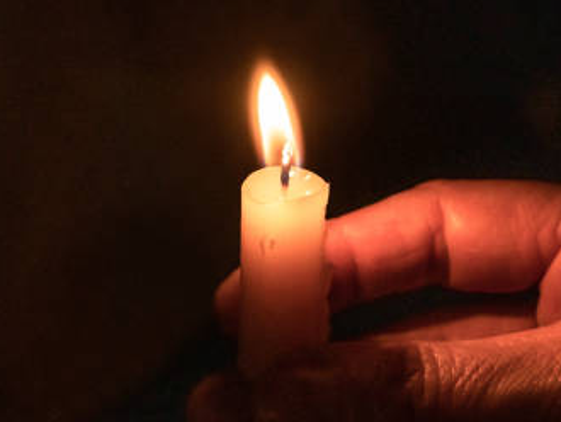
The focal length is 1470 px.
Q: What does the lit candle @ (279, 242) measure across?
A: roughly 1.8 centimetres
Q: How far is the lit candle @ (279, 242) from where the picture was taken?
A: roughly 32.0 centimetres
